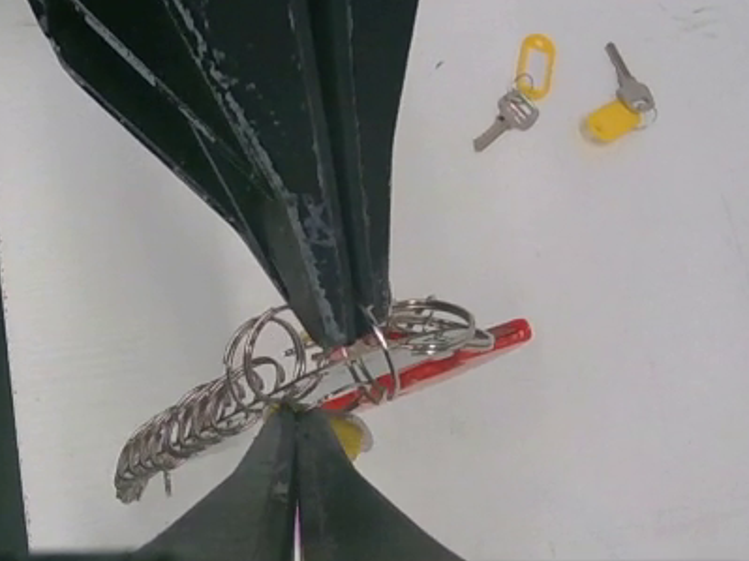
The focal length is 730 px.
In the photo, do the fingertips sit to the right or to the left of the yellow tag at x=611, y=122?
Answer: left
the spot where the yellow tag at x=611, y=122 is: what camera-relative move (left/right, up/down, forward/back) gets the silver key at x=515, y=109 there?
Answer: right: 6.3 cm, down: 0.6 cm and forward: 0.5 cm
